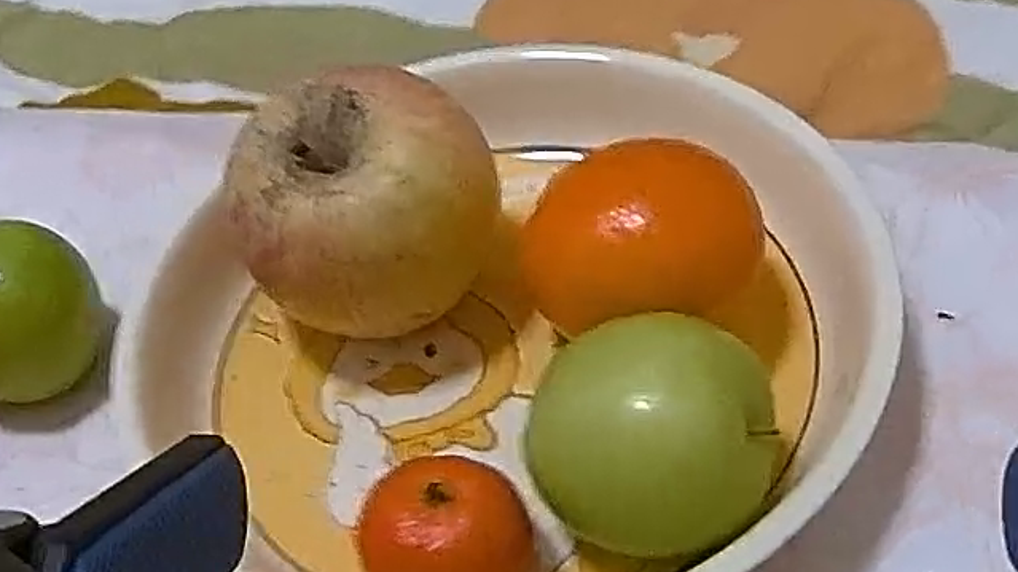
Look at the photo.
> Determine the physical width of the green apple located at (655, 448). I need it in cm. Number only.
5.3
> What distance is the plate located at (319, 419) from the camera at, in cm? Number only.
30.3
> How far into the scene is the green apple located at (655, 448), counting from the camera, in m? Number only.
0.237
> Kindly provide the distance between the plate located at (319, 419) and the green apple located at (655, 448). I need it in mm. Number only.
109
